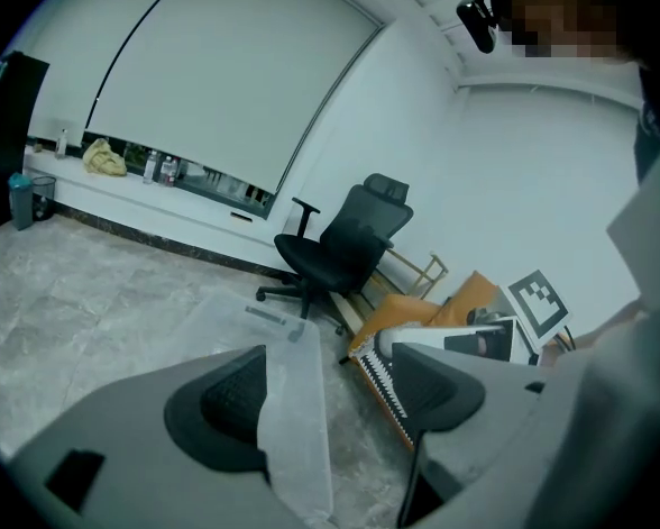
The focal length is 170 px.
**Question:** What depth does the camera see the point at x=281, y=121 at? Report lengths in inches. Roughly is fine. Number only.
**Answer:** 38

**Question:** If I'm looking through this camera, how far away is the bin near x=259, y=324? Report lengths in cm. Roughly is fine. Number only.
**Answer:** 64

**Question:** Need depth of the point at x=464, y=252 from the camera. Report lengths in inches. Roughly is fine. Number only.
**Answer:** 40

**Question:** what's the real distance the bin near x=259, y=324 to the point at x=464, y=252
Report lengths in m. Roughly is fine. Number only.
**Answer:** 1.32

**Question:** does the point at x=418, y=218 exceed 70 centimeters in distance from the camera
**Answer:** Yes

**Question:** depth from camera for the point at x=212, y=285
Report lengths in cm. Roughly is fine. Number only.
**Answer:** 91

